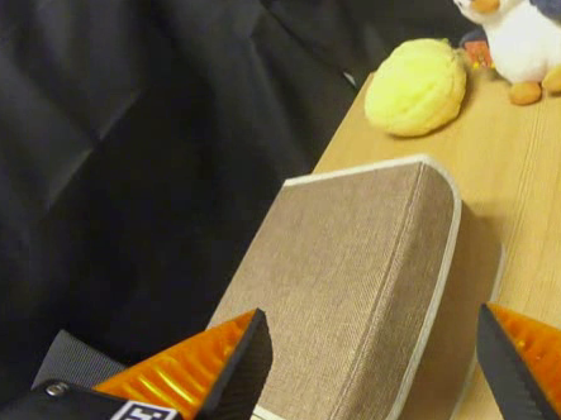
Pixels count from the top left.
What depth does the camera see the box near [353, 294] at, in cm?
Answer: Estimated at 28.8 centimetres.
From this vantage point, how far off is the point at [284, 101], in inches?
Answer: It's roughly 44.7 inches from the lens.
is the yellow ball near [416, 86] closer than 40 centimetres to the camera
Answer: no
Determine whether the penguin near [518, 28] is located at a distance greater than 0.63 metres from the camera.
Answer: no
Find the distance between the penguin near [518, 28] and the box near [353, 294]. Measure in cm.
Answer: The distance is about 44.3 centimetres.
